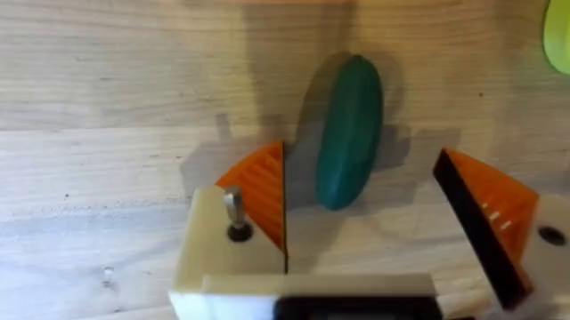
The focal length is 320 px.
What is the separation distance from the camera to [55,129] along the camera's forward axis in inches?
6.34

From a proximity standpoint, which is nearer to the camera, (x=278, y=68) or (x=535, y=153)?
(x=278, y=68)

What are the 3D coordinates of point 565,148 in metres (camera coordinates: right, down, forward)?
(0.217, -0.011, 0.247)

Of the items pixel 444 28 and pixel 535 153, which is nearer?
pixel 444 28

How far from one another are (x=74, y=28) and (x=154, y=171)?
0.254 feet

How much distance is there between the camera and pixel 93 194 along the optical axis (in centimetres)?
17.8

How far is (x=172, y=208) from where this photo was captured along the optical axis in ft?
0.628

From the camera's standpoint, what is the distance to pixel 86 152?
0.553 ft

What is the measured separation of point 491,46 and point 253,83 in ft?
0.491

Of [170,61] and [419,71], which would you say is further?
[419,71]

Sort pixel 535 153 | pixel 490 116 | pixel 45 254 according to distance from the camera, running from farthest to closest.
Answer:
pixel 535 153 > pixel 490 116 > pixel 45 254

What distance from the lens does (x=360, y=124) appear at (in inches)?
6.72

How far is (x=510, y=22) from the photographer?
197 mm

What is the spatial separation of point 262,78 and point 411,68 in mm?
91

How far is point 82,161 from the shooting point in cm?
17.0

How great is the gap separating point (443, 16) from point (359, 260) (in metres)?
0.170

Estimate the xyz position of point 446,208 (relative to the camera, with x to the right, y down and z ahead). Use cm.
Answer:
(12.2, 3.4, 24.2)

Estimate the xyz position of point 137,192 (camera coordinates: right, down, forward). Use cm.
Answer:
(-8.2, 1.6, 18.3)

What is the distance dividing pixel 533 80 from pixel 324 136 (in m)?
0.154

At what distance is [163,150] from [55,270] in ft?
0.321

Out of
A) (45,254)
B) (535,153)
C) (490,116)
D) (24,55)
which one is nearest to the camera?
(24,55)

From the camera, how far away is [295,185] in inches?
8.05

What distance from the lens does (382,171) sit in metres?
0.216
